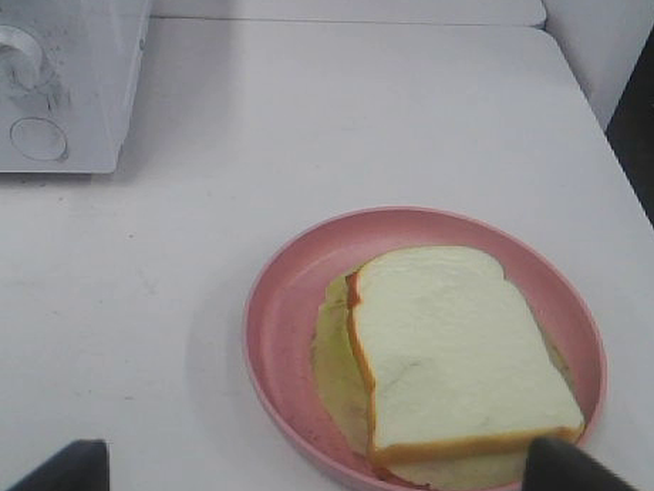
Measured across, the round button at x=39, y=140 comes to 35 mm.
